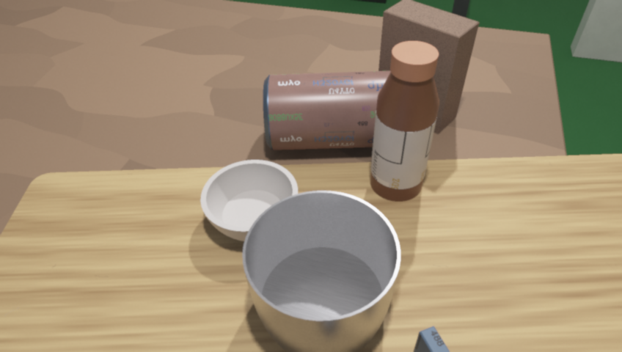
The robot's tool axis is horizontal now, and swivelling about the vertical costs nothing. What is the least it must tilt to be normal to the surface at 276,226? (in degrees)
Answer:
1
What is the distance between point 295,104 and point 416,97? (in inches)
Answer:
4.2
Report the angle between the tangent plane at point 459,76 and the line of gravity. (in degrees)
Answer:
0
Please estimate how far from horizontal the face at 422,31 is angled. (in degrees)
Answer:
90
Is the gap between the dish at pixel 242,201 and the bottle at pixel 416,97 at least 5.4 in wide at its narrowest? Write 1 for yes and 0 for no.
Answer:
0
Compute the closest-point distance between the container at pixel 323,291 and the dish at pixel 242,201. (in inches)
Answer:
0.5
